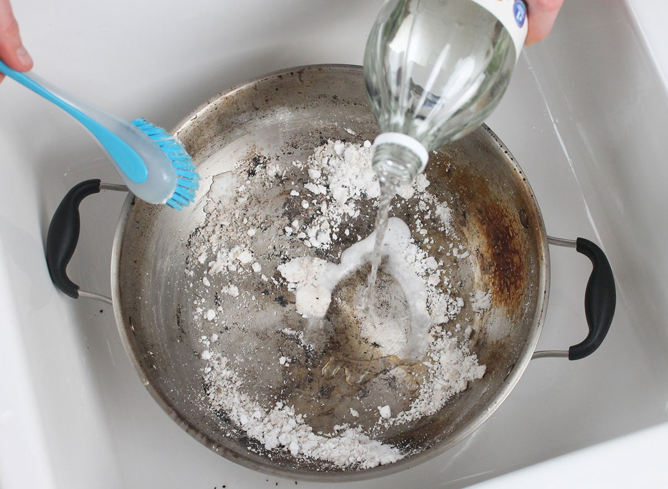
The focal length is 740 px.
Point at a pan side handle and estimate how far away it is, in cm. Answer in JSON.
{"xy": [70, 236], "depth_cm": 49.9}
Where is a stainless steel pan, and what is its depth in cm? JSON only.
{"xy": [295, 137], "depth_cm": 57.7}
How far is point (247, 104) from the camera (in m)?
0.552
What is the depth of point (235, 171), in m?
0.571
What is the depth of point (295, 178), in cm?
57.4
